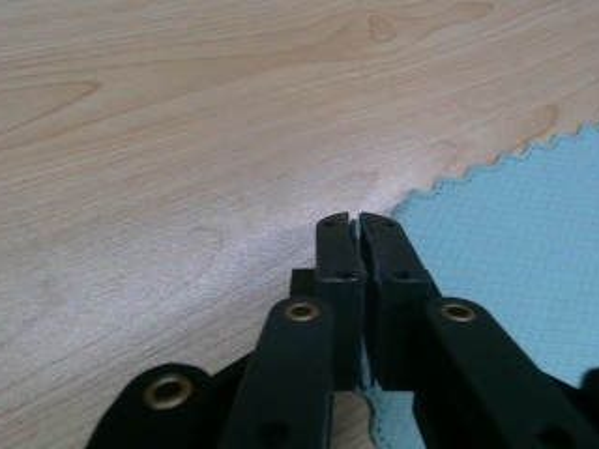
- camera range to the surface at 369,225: 93 millimetres
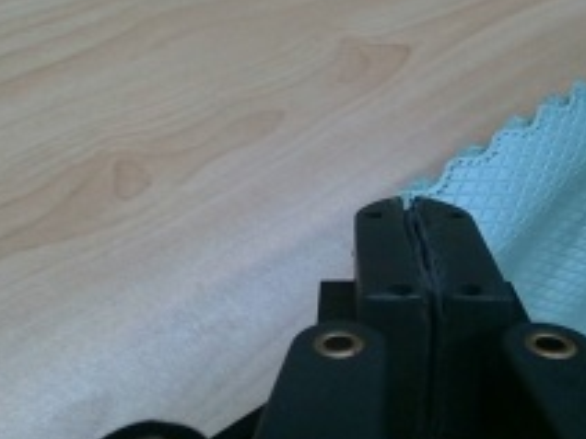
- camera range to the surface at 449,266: 82 millimetres
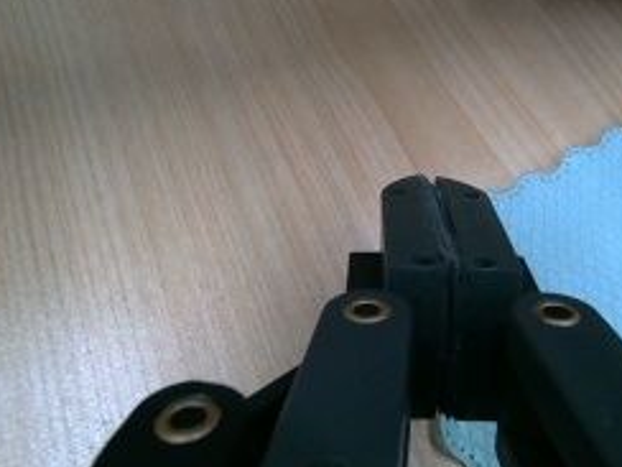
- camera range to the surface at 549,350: 63 millimetres
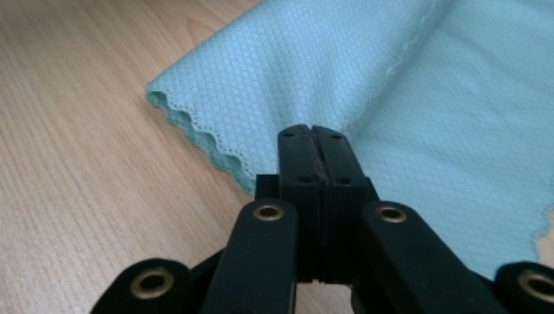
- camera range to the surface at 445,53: 172 millimetres
